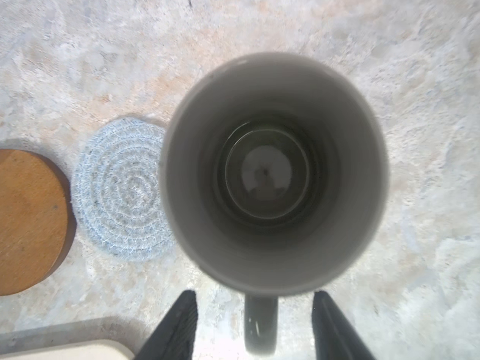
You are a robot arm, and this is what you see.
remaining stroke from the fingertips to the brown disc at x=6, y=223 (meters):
0.101
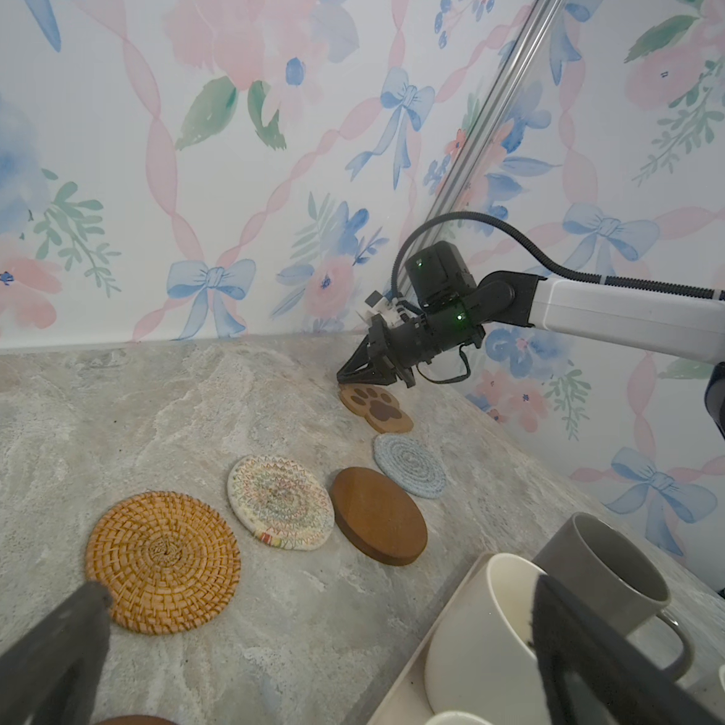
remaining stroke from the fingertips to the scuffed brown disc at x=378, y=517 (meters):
0.246
